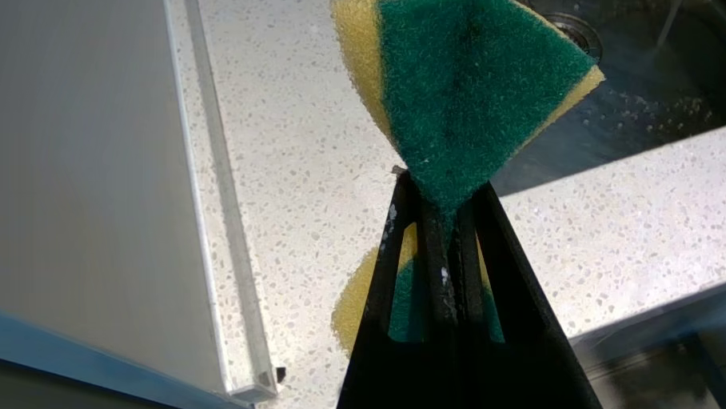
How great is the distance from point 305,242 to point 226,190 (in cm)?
6.0

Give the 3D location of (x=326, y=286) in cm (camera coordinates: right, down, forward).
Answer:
(-2.2, 5.1, 32.6)

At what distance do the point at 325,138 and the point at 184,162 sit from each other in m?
0.102

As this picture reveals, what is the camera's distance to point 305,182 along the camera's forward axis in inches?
14.24

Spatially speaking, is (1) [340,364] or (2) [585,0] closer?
(1) [340,364]

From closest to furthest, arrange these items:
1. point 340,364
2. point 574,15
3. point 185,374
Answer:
point 185,374 → point 340,364 → point 574,15

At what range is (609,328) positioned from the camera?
11.80 inches

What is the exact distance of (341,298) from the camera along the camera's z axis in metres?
0.321

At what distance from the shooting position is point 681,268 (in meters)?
0.303

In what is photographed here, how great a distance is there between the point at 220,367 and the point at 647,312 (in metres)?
0.244

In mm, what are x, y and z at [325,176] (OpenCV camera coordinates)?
(-26, -20, 362)

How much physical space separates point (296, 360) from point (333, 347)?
0.076ft

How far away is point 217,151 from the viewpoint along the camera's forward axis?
1.154 ft

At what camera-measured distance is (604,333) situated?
0.306m

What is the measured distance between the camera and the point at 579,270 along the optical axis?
31.0 centimetres

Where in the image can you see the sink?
[724,61]

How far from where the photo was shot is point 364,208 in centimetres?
34.7

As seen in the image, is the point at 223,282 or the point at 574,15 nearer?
the point at 223,282
